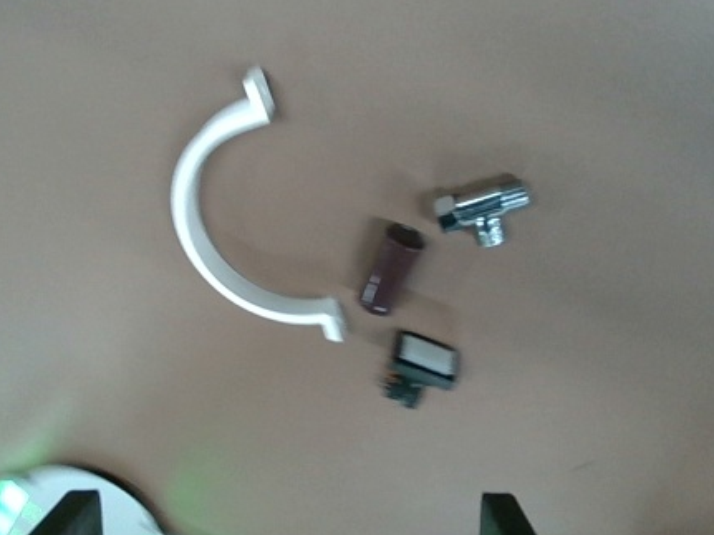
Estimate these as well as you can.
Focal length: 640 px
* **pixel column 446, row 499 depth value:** 22.9 in.
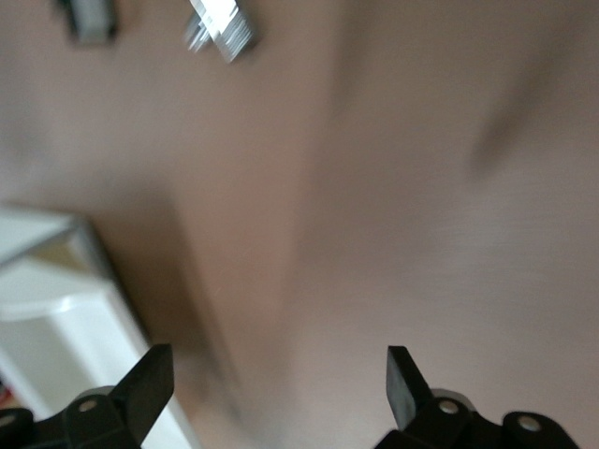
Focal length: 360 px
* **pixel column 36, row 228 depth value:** 19.2 in.
